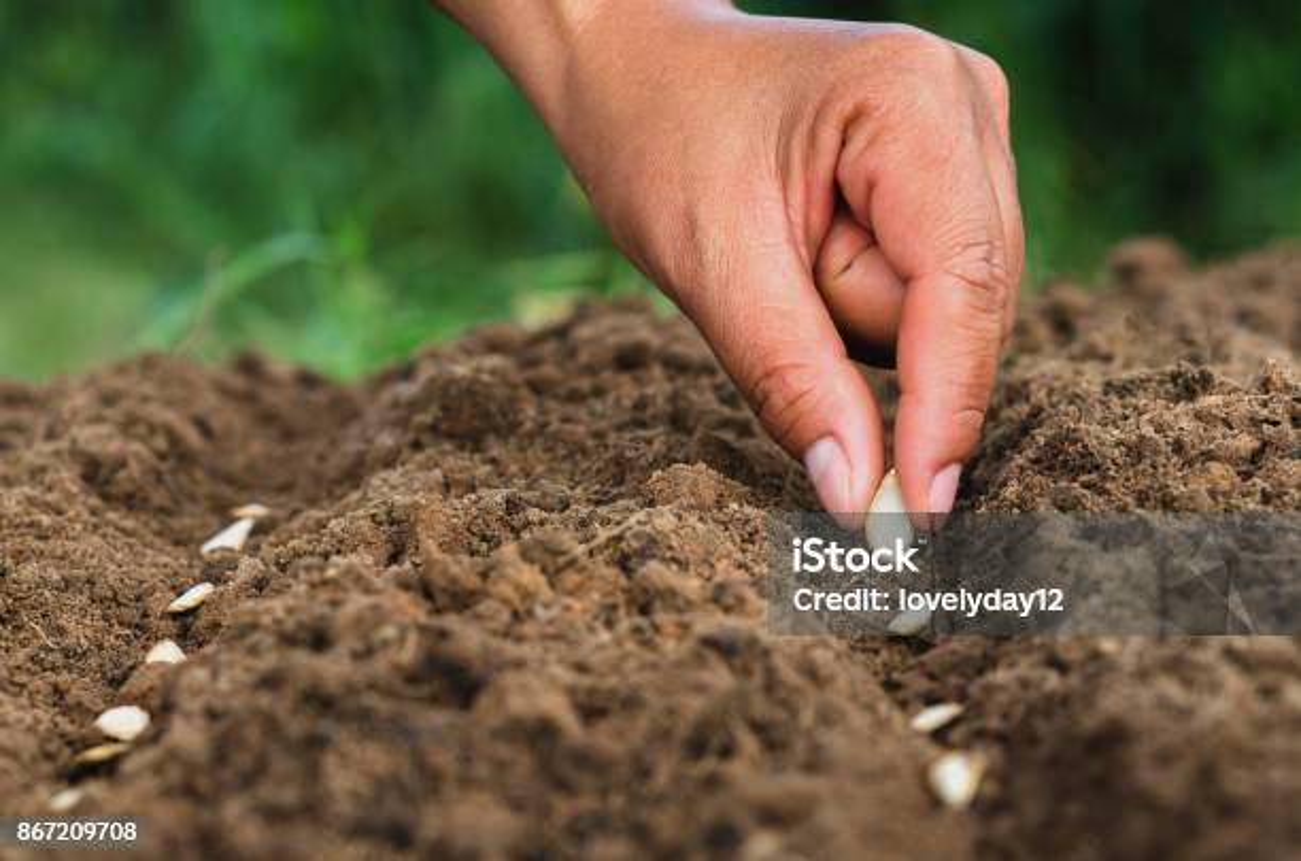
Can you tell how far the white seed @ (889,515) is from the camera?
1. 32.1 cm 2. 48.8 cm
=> 2
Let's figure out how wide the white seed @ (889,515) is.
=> 0.8 cm
